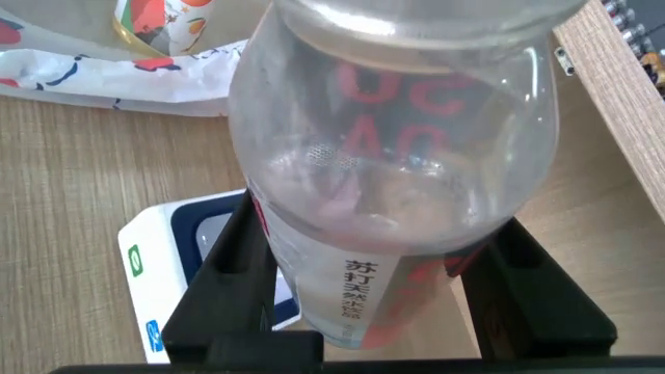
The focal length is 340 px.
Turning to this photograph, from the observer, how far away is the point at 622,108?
0.625ft

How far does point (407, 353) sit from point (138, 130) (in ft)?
1.091

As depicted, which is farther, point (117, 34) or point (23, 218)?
point (117, 34)

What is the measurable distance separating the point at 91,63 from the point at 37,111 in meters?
0.065

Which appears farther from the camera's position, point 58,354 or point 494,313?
point 58,354

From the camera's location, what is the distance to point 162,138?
0.890ft

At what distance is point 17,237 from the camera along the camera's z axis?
0.190 metres

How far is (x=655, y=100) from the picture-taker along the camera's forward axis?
18.2 centimetres

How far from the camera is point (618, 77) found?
19.1 centimetres

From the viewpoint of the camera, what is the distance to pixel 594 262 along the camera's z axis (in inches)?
12.69

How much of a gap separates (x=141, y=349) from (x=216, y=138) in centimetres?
17.5

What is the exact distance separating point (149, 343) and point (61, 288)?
0.059 m

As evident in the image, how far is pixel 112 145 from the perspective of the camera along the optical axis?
0.799 ft

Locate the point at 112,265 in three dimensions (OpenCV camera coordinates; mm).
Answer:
(-140, 51, 215)

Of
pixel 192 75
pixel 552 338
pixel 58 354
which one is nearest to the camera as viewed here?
pixel 552 338

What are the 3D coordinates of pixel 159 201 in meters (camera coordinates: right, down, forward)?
(-0.127, 0.011, 0.250)

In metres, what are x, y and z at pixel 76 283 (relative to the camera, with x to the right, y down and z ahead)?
(-0.152, 0.058, 0.200)

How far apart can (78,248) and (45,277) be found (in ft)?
0.072

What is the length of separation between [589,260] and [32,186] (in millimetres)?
454

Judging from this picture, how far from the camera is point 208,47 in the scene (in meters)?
0.331

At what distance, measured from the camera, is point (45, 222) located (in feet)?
0.658

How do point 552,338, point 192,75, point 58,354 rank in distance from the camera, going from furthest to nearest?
point 192,75 > point 58,354 > point 552,338

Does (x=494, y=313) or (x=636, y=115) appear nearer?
(x=494, y=313)
